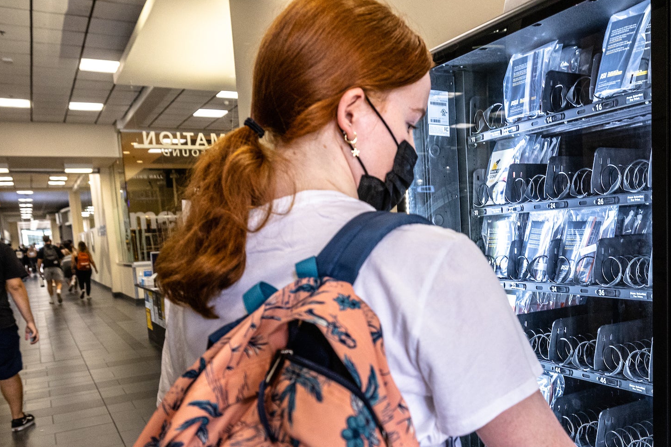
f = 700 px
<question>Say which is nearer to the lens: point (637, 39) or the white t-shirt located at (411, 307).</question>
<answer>The white t-shirt located at (411, 307)</answer>
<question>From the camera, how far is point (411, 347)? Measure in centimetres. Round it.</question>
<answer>86cm</answer>
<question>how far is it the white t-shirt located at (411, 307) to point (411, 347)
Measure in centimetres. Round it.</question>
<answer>5cm</answer>
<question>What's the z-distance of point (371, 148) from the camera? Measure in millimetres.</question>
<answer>1019mm</answer>
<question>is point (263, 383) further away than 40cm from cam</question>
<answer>Yep</answer>
